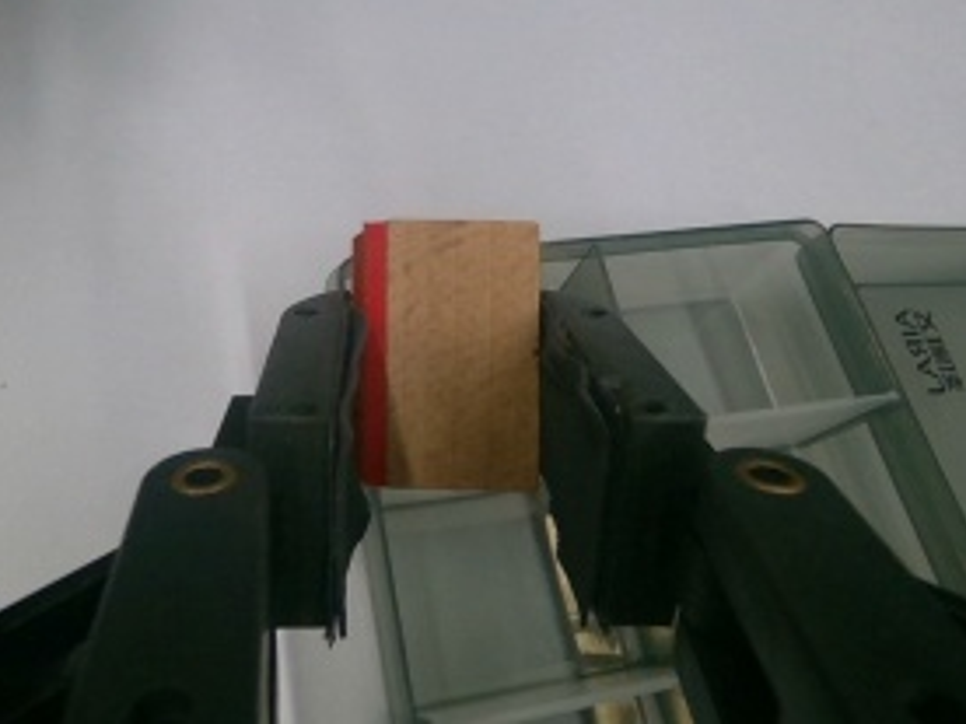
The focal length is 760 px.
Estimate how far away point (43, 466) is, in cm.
18.7
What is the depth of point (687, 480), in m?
0.070
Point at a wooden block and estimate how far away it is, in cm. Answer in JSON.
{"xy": [446, 274], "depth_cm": 8.4}
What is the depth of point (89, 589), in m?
0.064
